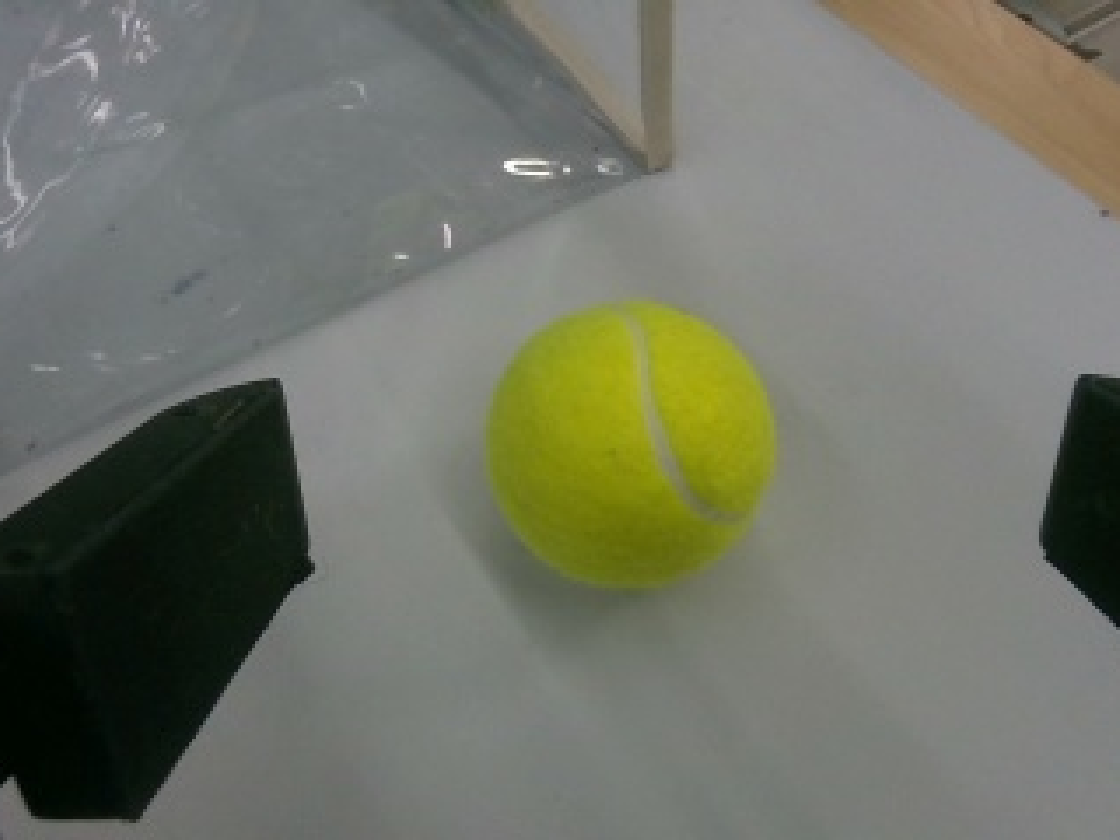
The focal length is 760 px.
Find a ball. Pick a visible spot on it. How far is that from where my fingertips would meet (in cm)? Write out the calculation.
Where the fingertips would meet: pixel (678, 463), depth ≈ 11.2 cm
Ball: pixel (631, 442), depth ≈ 15.1 cm
Forward = object depth − fingertip depth = 15.1 − 11.2 = 3.9 cm
Right of the fingertips ≈ -0.6 cm
Down from the fingertips ≈ -0.2 cm
Distance = √(forward² + right² + down²) = √(3.9² + (-0.6)² + (-0.2)²) = 4.0 cm
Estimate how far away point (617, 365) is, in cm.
15.6
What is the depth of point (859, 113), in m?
0.290
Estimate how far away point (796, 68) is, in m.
0.302
